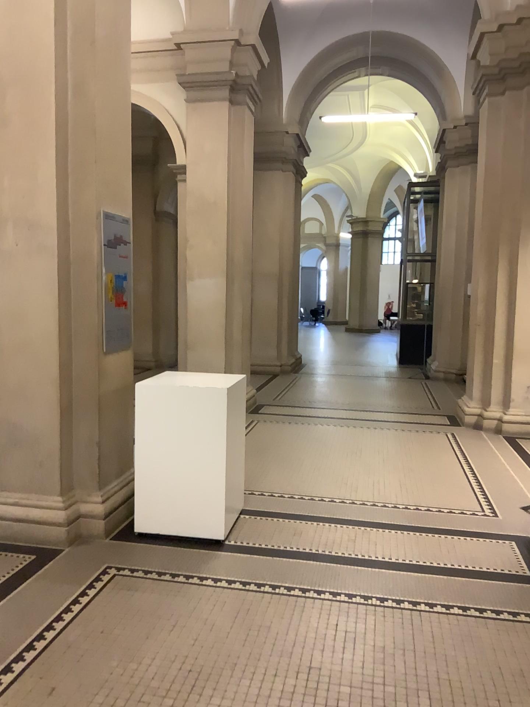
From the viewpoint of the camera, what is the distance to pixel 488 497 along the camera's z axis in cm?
453

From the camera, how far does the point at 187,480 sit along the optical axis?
3.72 metres

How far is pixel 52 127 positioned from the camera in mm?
3539

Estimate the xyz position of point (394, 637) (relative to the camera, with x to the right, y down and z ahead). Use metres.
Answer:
(0.60, 1.34, 2.71)

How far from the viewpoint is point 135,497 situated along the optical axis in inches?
150

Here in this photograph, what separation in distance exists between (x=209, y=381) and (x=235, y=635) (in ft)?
5.10

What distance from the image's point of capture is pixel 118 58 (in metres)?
3.71

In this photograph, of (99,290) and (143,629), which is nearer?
(143,629)

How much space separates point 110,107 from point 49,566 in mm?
2782

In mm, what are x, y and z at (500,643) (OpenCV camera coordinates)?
(1074, 1356, 2689)

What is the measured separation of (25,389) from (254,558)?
1772 millimetres

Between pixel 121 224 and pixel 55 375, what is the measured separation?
1.08 metres

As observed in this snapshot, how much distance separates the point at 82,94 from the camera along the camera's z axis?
360cm

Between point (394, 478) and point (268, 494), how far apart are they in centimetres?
112

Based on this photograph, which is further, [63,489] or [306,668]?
[63,489]

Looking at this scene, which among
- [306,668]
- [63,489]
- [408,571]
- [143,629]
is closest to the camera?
[306,668]

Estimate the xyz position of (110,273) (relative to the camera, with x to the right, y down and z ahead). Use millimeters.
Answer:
(-1013, -477, 3895)

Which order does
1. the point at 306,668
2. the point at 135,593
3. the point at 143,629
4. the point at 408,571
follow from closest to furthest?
1. the point at 306,668
2. the point at 143,629
3. the point at 135,593
4. the point at 408,571

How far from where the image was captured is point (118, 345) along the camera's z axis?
4.00 meters

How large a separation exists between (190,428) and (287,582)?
3.57 ft

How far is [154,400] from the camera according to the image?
372 cm

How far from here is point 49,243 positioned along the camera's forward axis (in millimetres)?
3625

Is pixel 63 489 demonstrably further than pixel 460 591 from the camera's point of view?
Yes
